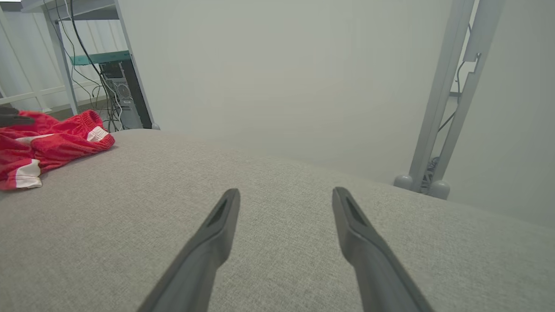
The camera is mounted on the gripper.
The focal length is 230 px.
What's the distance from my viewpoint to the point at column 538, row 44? 33.9 cm, roughly.
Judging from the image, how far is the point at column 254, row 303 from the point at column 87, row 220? approx 19.5 cm
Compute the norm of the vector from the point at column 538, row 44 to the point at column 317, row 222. My estimate is 45.9 cm.
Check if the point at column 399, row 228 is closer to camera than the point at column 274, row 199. Yes
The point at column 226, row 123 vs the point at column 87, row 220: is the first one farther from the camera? Yes
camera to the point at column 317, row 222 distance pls Looks like 20.8 cm.
